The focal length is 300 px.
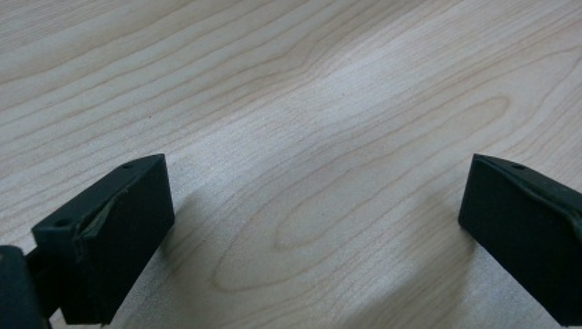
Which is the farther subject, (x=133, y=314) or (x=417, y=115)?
(x=417, y=115)

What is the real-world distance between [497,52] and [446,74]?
0.021m

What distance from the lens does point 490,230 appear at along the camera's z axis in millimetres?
62

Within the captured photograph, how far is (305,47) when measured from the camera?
0.310 feet

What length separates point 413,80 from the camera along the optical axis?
0.090 m

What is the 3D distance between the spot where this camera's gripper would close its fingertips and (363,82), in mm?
36

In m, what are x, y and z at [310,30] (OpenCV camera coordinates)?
(0.006, -0.044, 0.097)

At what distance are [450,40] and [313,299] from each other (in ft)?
0.297

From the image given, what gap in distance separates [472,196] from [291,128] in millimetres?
47

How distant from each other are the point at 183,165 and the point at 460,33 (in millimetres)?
97

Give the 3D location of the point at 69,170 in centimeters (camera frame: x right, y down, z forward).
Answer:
(-5.8, 0.2, 7.8)

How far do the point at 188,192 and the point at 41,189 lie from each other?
0.124 ft

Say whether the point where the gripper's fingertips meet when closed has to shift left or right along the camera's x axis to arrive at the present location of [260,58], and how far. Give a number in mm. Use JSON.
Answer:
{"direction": "left", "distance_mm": 20}

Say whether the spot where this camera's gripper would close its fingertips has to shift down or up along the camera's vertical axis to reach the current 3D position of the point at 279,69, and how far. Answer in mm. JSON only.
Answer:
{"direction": "up", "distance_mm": 31}

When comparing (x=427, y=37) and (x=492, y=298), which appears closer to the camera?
(x=492, y=298)

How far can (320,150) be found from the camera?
0.081 metres

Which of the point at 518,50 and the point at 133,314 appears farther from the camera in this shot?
the point at 518,50

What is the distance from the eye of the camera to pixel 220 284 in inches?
2.67

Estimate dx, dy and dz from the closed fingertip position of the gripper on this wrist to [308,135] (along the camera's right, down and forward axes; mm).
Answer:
(-5, -10, -29)

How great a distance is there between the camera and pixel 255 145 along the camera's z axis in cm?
8.1

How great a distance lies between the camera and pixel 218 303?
0.066 meters

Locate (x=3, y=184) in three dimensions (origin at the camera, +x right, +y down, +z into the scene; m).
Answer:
(-0.074, 0.005, 0.076)

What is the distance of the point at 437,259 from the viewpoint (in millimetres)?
70

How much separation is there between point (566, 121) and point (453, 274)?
0.059m

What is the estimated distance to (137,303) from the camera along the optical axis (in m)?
0.066
